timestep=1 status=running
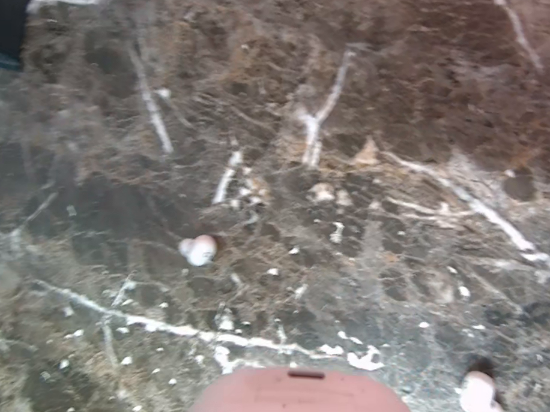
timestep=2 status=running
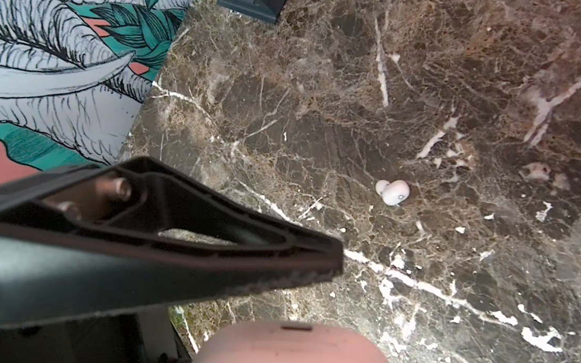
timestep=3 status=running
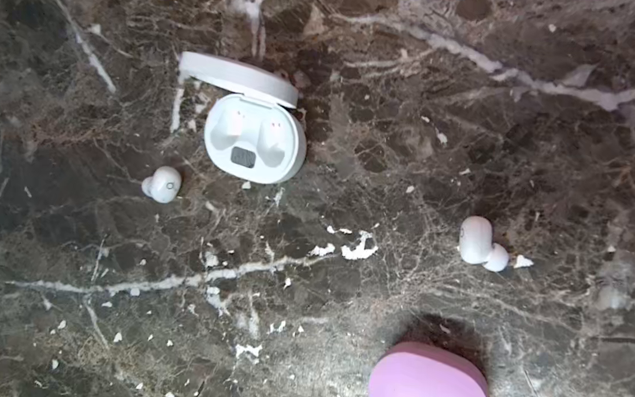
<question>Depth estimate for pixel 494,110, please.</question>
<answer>18.3 centimetres</answer>
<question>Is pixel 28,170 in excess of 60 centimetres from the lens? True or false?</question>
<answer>false</answer>
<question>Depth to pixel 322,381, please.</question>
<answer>22.0 centimetres</answer>
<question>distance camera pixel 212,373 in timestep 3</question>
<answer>25.4 centimetres</answer>
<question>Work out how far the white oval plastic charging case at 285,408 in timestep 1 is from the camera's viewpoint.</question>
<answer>8.1 centimetres</answer>
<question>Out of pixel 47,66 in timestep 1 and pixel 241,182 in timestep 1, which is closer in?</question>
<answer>pixel 241,182 in timestep 1</answer>
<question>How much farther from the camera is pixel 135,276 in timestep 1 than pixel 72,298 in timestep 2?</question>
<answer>24.5 centimetres</answer>
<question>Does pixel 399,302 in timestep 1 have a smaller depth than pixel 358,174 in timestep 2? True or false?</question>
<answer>true</answer>
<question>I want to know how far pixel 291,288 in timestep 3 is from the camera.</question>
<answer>23.1 centimetres</answer>
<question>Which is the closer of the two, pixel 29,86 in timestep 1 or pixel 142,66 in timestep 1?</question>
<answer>pixel 142,66 in timestep 1</answer>
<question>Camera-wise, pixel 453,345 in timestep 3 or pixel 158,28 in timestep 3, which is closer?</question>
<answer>pixel 453,345 in timestep 3</answer>
